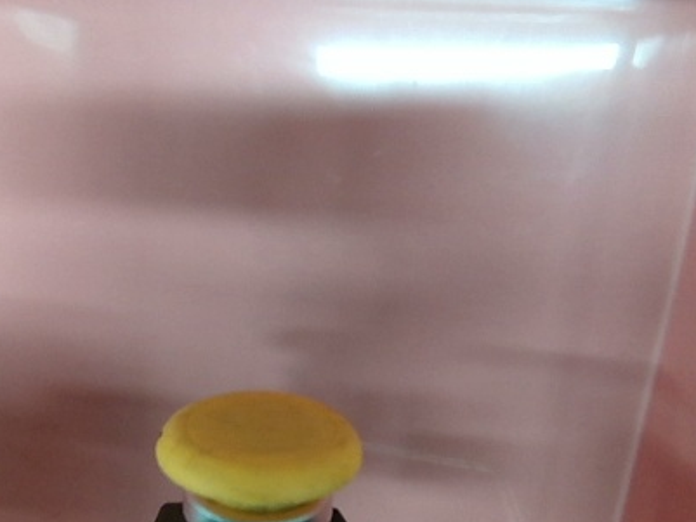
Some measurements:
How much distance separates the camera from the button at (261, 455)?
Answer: ~12.4 cm
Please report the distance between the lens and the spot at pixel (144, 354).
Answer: ~22.2 cm
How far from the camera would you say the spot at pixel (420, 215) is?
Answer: ~20.2 cm
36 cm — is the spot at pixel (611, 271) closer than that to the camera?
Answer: Yes
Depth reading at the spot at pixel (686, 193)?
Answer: ~19.8 cm
